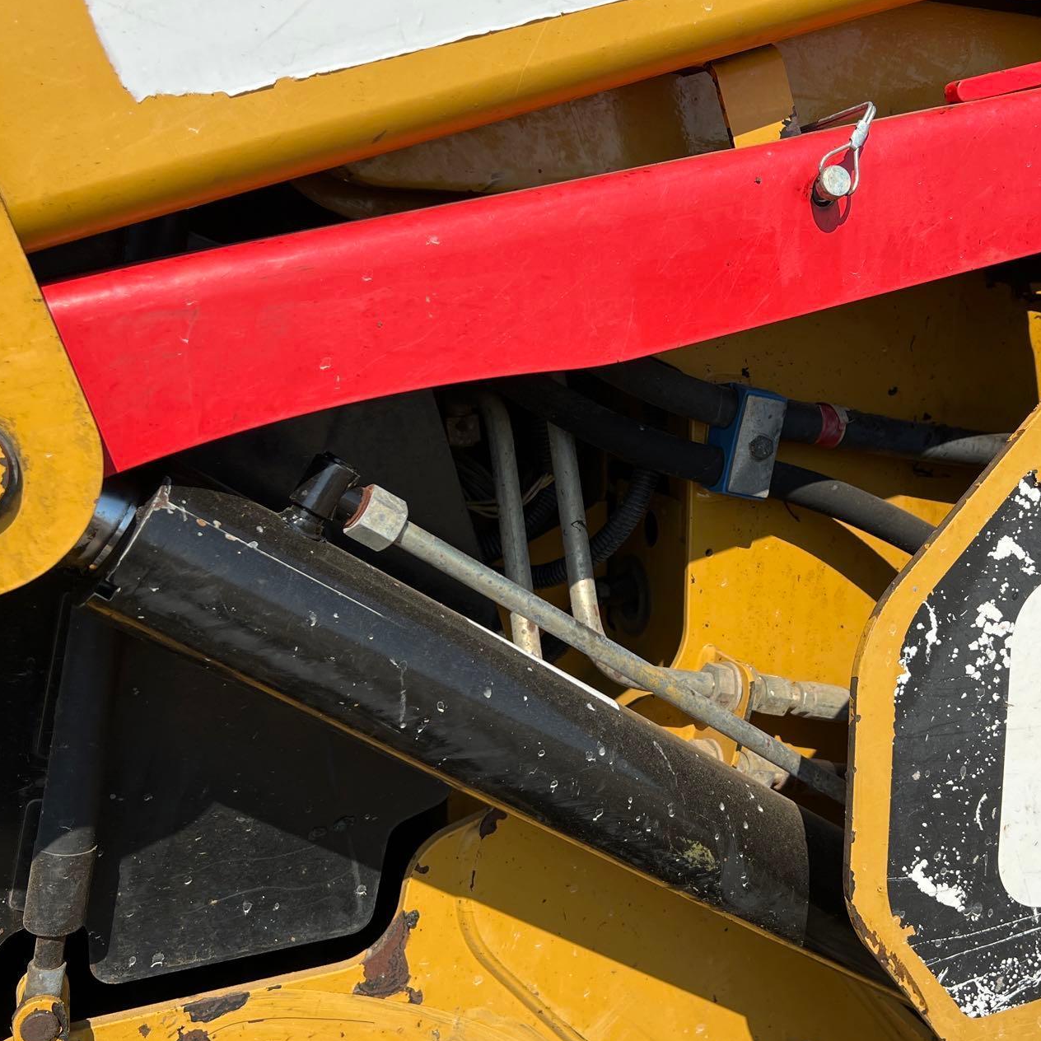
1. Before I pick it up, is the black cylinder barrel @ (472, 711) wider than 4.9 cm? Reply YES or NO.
YES
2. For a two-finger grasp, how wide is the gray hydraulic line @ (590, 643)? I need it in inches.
0.5
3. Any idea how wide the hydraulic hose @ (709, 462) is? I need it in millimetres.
25
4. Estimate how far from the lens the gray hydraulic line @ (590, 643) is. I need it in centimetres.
121.5
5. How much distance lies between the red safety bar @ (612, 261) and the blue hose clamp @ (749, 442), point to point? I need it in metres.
0.268
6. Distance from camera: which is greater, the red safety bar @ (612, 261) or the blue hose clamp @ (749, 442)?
blue hose clamp
